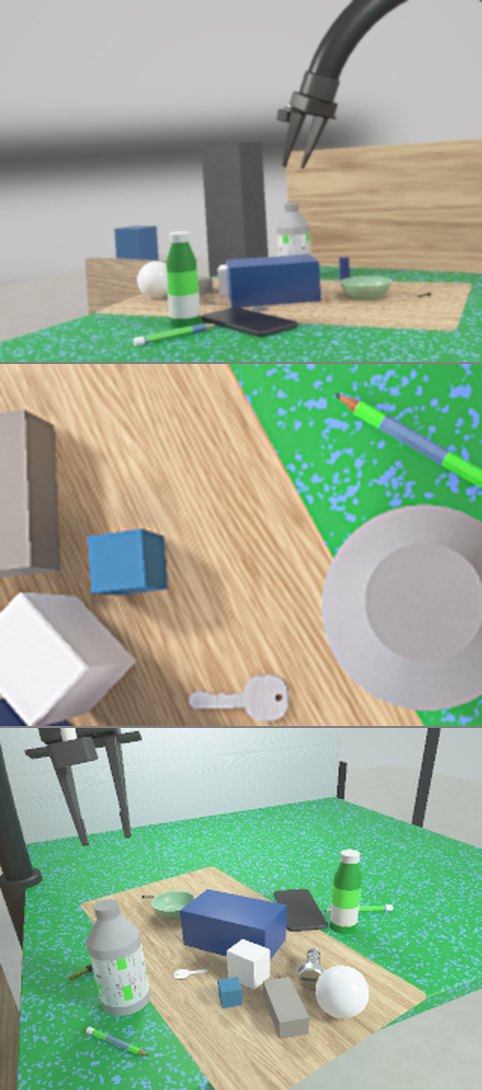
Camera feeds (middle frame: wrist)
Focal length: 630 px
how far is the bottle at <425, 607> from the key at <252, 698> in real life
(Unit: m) Around 0.175 meters.
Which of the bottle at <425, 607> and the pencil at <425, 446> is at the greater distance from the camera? The pencil.
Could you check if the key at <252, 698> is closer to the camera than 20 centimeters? No.
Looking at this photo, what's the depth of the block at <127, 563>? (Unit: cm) Around 31.3 centimeters.
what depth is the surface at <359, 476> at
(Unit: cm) Around 31.5 centimeters.
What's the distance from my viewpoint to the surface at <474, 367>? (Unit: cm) Around 30.6 centimeters.
